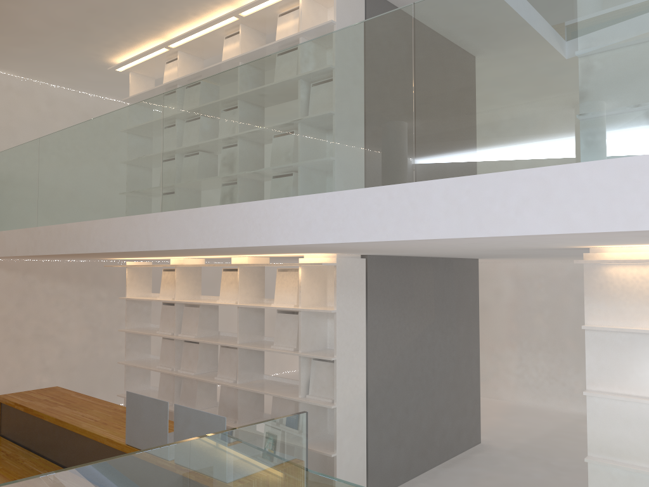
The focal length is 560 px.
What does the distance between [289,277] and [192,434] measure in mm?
1564

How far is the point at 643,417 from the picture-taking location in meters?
2.68

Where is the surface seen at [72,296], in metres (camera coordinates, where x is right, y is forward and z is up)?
(-3.01, 6.72, -0.63)

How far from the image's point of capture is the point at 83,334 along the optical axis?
681 centimetres

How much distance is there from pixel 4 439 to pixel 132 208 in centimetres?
262

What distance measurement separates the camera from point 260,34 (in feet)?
16.3

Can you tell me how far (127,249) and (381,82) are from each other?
6.47ft

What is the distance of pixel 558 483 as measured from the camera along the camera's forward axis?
14.8ft

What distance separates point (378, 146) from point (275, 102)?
0.71 meters

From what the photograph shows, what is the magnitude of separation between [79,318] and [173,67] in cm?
327

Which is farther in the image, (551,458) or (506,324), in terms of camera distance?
(506,324)

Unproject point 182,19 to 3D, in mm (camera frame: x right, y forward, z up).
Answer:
(-1241, 4901, 1948)

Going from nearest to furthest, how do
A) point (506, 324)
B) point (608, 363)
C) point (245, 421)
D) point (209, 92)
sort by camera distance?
point (608, 363) → point (209, 92) → point (245, 421) → point (506, 324)

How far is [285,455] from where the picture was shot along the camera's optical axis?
255 cm

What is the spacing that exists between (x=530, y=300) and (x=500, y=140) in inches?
222

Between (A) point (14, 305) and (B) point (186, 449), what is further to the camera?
(A) point (14, 305)

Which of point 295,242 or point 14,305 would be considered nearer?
point 295,242

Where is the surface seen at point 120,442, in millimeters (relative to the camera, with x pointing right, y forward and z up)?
(-1302, 3581, -1270)

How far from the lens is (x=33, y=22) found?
16.2 feet

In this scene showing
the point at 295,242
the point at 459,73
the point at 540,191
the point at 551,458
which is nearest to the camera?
the point at 540,191

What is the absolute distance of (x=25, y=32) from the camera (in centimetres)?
515

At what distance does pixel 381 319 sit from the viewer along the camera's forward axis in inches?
171

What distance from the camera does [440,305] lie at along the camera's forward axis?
5047mm
